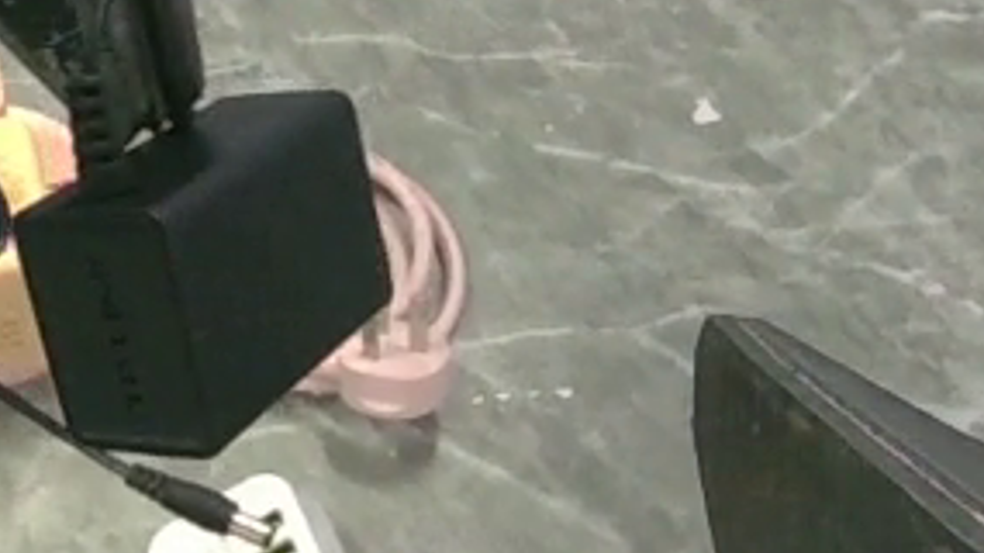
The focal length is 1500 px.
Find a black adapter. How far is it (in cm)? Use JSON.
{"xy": [205, 247], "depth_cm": 18.9}
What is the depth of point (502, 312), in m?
0.529
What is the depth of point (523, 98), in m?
0.583
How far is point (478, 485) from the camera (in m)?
0.491
